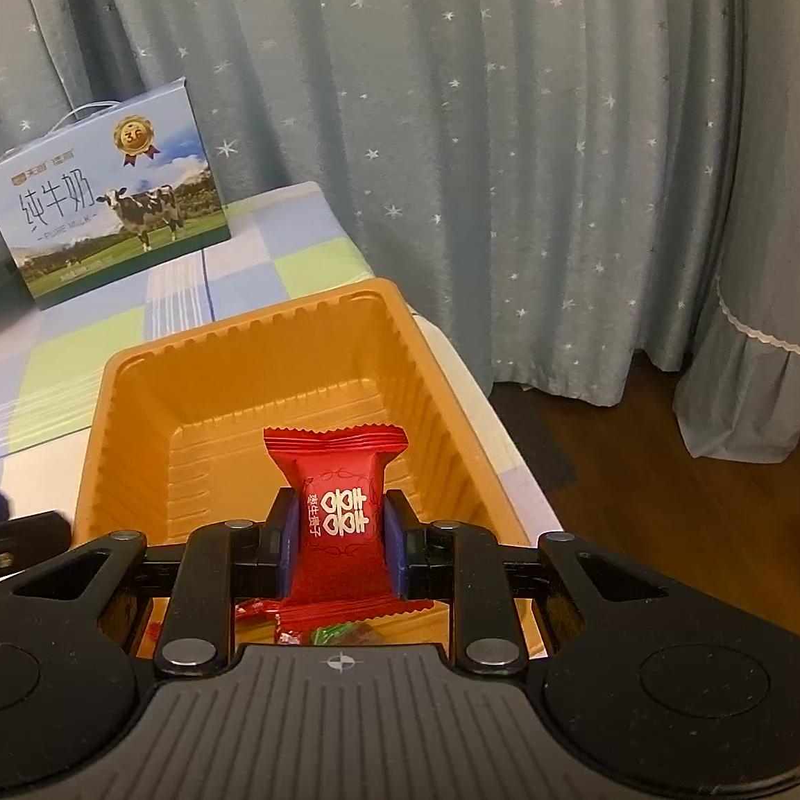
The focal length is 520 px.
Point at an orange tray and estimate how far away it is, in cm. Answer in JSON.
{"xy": [177, 456], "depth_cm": 36.1}
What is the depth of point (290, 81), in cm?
68.6
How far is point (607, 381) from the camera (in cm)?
119.2
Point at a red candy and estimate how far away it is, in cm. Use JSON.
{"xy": [335, 472], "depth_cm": 14.1}
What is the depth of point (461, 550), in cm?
8.7
